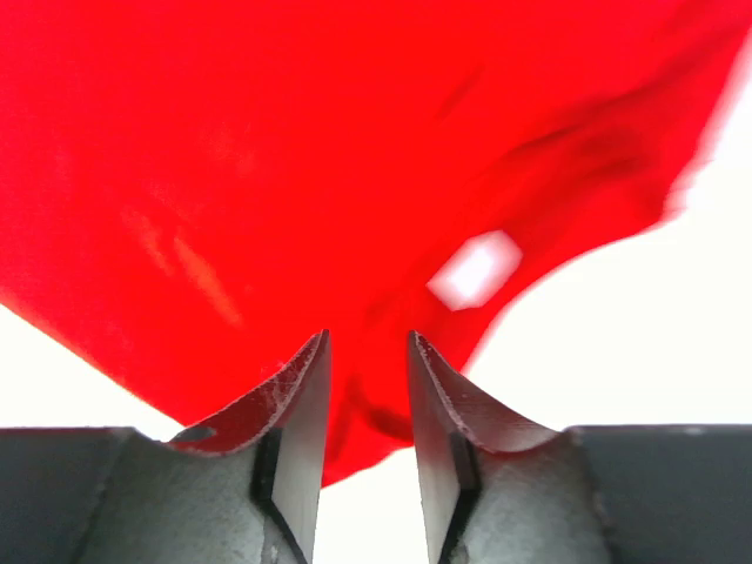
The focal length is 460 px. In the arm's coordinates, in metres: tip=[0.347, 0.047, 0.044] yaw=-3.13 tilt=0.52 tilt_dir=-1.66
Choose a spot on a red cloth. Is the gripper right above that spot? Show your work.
Red cloth: at (236, 179)
Where the gripper would land: (364, 309)
Error right in the image ≈ -0.042 m
Error up in the image ≈ 0.051 m
Image right, in the arm's axes = (cos(yaw), sin(yaw)) = (cos(-3.13), sin(-3.13)) = (-1.000, -0.012)
Image up, in the arm's axes = (-sin(yaw), cos(yaw)) = (0.012, -1.000)
Move = error right · image right + error up · image up = -0.042 · (-1.000, -0.012) + 0.051 · (0.012, -1.000) = (0.043, -0.050) m
Target = tip + move = (0.347, 0.047) + (0.043, -0.050) = (0.390, -0.003) m
Length of the move = √(0.043² + (-0.050)²) = 0.066 m
Lined up (within 0.02 m)? 0.066 ≥ 0.02, so no
